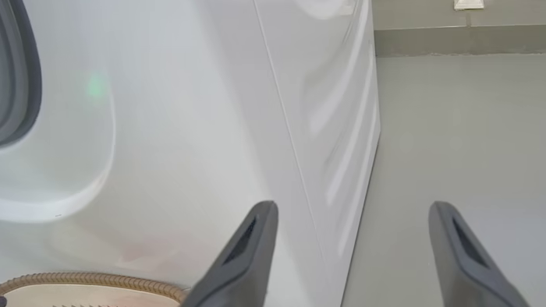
Between the point at column 304, row 121 and the washing machine at column 169, row 65, how far is it?
5.3 in
Between the point at column 391, row 234 and the point at column 488, row 30, how far is it?
24.9 in
Between the point at column 333, row 44 and the point at column 264, row 130, how far is it?
7.2 in
Between the point at column 143, row 100 and the point at column 268, row 173, how far is it?
3.5 in
Quick one: depth of the washing machine at column 169, row 65?
8.9 in
Need to know the nearer one: the point at column 488, row 30 or the point at column 268, row 173.
the point at column 268, row 173
If I'm looking through this camera, how far away is the point at column 304, row 121?
13.0 in
Report the depth value at the point at column 391, row 234.
22.2 in
